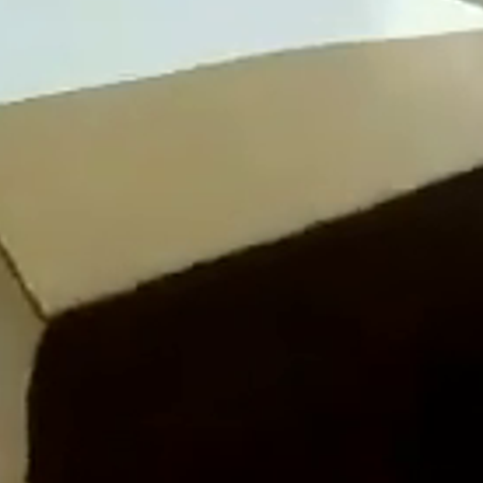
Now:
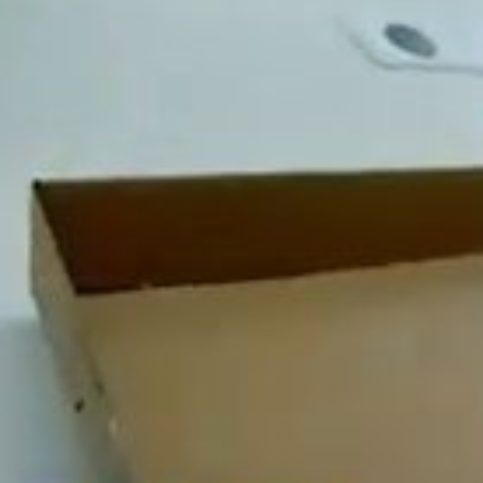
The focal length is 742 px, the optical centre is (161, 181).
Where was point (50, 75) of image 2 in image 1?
out of view
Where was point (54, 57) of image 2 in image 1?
out of view
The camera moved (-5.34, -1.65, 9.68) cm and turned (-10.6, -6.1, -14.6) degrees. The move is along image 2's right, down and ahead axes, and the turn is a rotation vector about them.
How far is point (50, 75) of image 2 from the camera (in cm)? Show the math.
Match in image 1: out of view, so can't triangulate
Estimated depth ≈ 37.1 cm
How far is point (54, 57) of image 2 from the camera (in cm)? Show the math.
Match in image 1: out of view, so can't triangulate
Estimated depth ≈ 38.1 cm
